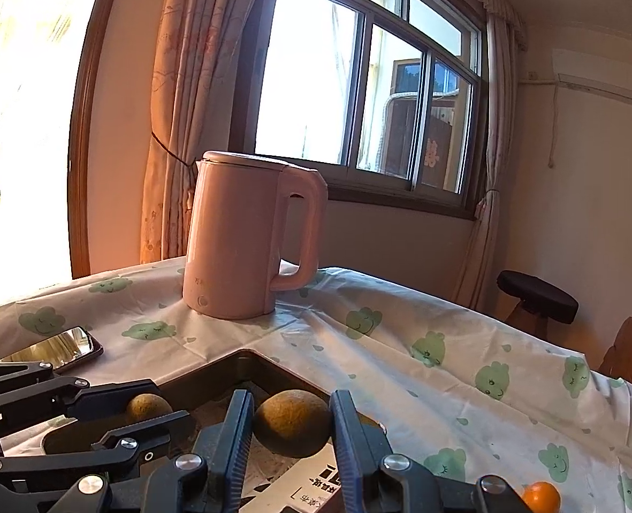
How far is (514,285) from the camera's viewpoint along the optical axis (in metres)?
1.749

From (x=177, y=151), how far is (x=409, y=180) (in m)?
1.334

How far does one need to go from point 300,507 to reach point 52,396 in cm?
16.8

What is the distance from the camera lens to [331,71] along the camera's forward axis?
1358mm

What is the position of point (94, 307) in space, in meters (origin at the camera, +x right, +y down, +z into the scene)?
(-0.289, 0.056, 0.357)

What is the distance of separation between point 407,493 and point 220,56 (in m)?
1.115

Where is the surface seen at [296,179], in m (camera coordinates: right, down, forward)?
(-0.023, -0.096, 0.400)

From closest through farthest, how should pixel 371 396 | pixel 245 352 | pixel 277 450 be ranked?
1. pixel 277 450
2. pixel 245 352
3. pixel 371 396

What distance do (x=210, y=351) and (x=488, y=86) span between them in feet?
8.083

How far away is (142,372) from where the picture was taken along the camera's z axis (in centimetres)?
28.0

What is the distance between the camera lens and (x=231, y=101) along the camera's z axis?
104.1cm

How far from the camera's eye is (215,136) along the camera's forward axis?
1.026 m

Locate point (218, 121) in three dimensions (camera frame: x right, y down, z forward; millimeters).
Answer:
(-313, -469, 1013)

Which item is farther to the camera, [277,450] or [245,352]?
[245,352]

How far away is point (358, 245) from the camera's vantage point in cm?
159.3

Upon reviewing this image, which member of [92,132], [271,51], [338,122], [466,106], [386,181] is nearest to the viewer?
[92,132]

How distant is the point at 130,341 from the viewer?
32.6cm

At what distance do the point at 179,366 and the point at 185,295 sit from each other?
0.157 metres

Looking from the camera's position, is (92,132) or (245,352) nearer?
(245,352)

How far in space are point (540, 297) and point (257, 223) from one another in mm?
1866

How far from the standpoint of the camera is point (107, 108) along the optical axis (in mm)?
801

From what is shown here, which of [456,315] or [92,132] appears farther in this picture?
[92,132]

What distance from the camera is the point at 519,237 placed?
2.178 m
